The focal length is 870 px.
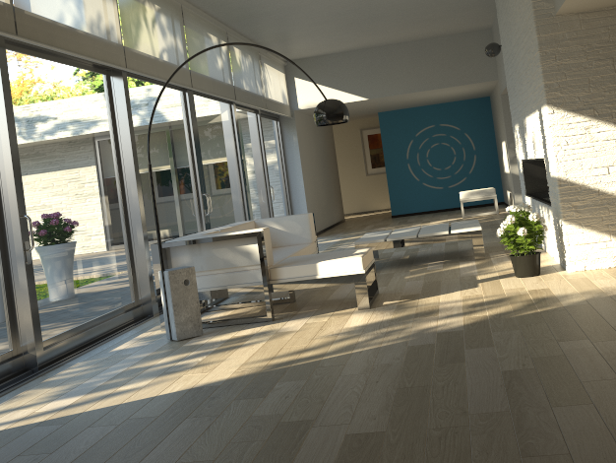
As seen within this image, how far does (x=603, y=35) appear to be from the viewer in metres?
6.52

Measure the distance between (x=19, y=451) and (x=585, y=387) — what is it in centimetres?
229

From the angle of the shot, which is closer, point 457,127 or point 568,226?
point 568,226

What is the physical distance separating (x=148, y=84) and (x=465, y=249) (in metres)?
3.86

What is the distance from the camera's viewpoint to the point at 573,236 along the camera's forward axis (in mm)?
6676

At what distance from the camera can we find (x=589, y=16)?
6.53 meters

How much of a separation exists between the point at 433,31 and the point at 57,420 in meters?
10.7

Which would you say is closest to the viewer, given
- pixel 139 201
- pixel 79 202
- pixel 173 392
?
pixel 173 392

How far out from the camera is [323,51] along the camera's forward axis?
14.2 m

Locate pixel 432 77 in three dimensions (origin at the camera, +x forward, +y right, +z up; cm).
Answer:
(1431, 206, 255)

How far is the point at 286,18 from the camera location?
10909 millimetres

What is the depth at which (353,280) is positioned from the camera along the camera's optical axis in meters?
6.20

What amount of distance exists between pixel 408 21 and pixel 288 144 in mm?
3384

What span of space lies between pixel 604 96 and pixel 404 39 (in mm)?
7837

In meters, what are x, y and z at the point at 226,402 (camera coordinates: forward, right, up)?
(4.01, -0.37, -0.77)

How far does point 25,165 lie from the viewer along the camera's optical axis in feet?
18.6

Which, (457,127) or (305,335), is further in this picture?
(457,127)

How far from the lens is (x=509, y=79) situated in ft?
32.3

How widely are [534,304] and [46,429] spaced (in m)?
3.03

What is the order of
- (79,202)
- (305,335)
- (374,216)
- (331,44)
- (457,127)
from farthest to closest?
(374,216) > (457,127) > (331,44) > (79,202) > (305,335)

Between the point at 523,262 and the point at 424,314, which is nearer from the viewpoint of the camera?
the point at 424,314

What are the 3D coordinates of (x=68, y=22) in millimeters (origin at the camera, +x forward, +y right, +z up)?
(6190, -1731, 1508)

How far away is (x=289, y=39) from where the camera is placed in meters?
12.6
